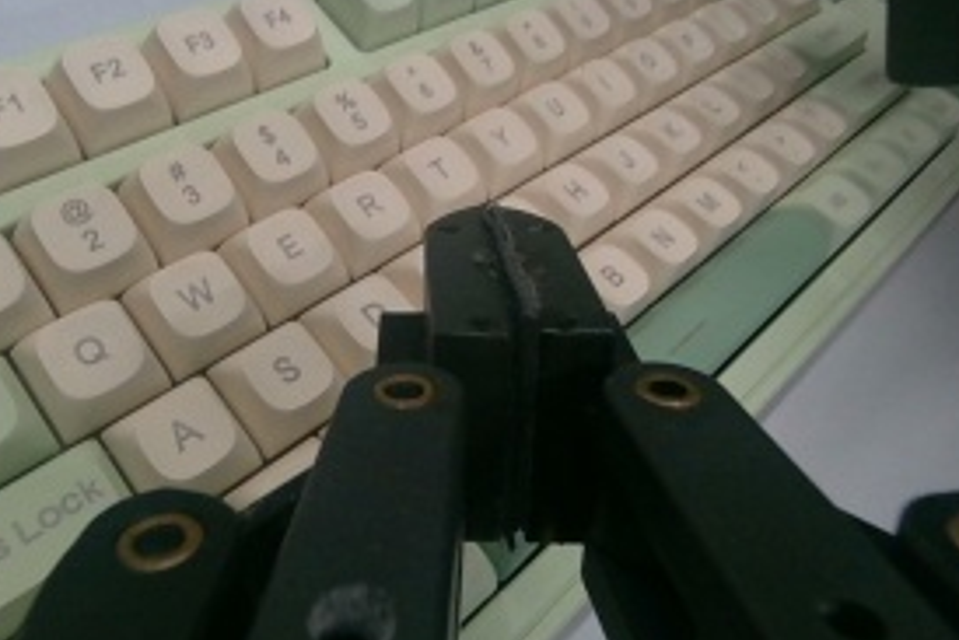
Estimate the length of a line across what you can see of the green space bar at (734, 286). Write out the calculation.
True span ~ 1.7 cm
Endpoints: (712, 260), (766, 324)
Apparent span = sqrt((766 - 712)**2 + (324 - 260)**2) = 84 px
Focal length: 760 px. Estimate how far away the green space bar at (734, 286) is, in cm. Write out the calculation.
Distance from the camera = focal length * true span / apparent span = 760 * 1.7 / 84 = 15.4 cm
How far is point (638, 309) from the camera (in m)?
0.15
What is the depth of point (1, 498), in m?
0.10
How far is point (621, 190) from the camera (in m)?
0.17
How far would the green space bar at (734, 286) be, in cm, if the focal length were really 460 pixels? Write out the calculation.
Distance from the camera = focal length * true span / apparent span = 460 * 1.7 / 84 = 9.3 cm
